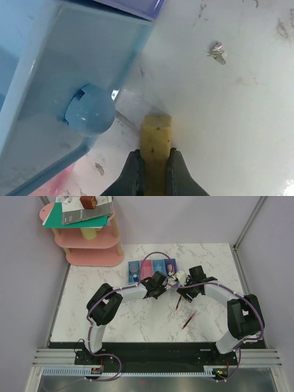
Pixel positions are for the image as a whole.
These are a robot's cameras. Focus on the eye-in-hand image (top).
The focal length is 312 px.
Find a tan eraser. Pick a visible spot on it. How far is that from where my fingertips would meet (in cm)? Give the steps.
Where the fingertips would meet: pixel (157, 163), depth ~ 14.9 cm
Tan eraser: pixel (157, 131), depth ~ 13.6 cm
Forward = object depth - fingertip depth = 13.6 - 14.9 = -1.3 cm
Right of the fingertips ~ 0.0 cm
Down from the fingertips ~ -1.5 cm
Straight-line distance = sqrt(forward**2 + right**2 + down**2) = sqrt((-1.3)**2 + 0.0**2 + (-1.5)**2) = 2.0 cm
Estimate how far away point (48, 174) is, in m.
0.129
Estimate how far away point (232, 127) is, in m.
0.141
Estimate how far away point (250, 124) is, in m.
0.138
